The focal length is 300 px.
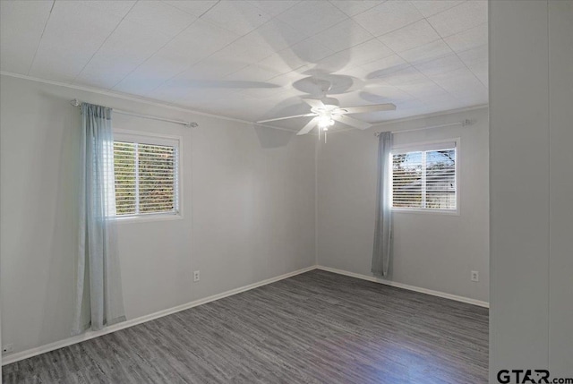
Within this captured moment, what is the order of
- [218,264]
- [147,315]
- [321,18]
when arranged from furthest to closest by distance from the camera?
[218,264]
[147,315]
[321,18]

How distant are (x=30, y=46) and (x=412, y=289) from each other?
5045mm

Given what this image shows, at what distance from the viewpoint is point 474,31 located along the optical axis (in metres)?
1.96

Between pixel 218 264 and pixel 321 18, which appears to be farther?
pixel 218 264

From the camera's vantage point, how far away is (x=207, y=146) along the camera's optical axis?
4.12 m

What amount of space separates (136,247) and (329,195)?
10.9 feet

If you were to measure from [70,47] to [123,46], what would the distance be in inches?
15.7

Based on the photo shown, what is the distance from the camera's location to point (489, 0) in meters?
0.76

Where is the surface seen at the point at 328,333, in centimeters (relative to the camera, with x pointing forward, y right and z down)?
(322, 44, 150)

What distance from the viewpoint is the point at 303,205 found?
5.58 metres

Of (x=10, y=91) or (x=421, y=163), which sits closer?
(x=10, y=91)

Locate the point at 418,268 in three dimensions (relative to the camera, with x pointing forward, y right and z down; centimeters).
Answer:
(448, 195, 112)

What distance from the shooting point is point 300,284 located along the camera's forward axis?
4887 mm

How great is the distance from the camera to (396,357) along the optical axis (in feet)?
9.02

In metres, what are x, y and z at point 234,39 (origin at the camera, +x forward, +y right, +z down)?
(2.07, -0.36, -1.04)

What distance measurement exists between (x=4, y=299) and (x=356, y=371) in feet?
10.2

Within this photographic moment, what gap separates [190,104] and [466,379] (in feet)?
12.7

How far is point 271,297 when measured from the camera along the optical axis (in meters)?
4.29

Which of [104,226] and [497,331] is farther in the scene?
[104,226]

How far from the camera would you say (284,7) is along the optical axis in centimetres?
170

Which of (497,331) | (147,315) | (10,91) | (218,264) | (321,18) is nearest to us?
(497,331)

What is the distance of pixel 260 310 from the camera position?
3838 mm

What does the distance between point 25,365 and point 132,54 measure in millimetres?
2800
